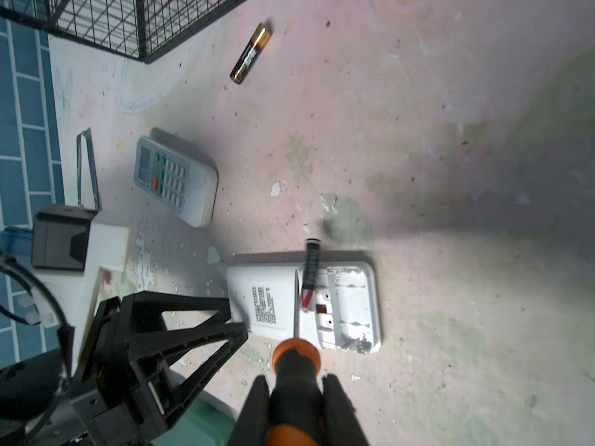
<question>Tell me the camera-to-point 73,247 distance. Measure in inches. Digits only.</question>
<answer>5.7</answer>
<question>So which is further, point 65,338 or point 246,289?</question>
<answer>point 246,289</answer>
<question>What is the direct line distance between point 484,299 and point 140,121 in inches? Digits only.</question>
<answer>15.0</answer>
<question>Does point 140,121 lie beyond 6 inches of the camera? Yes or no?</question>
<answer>yes</answer>
